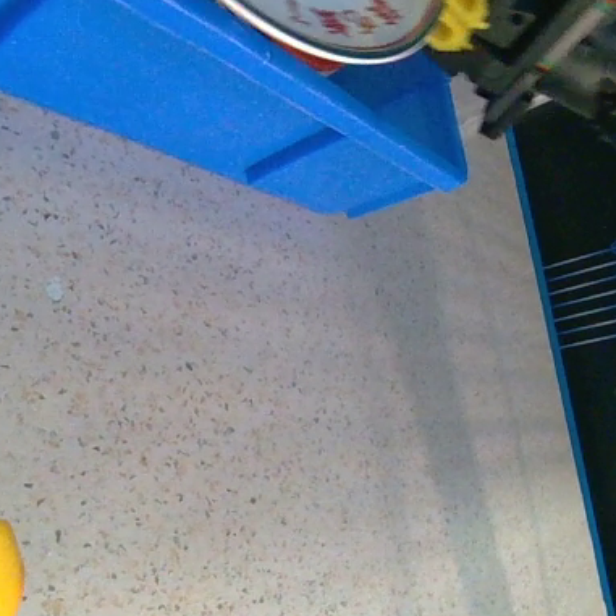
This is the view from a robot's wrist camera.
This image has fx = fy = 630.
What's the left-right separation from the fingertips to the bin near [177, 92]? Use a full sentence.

The lateral shift required before the jaws line up with the bin near [177, 92] is 6.5 cm left.

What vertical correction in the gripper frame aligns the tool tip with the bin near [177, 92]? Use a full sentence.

The gripper's vertical error to the bin near [177, 92], expressed in its own frame, is 4.1 cm up.

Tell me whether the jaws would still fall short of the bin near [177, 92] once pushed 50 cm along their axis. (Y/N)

N

